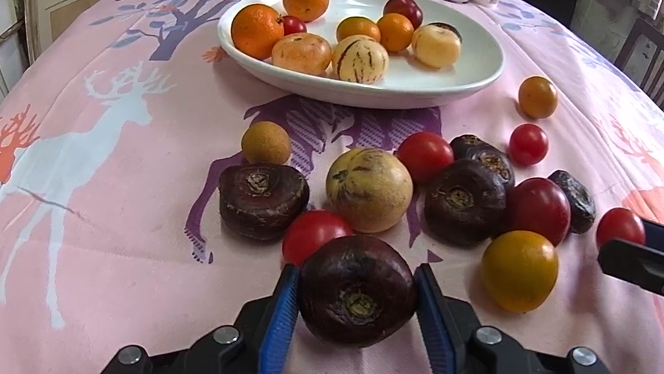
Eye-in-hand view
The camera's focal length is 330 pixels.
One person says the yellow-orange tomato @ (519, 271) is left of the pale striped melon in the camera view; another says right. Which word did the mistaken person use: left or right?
left
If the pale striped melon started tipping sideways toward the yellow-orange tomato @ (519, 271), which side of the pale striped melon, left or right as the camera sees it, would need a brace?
right
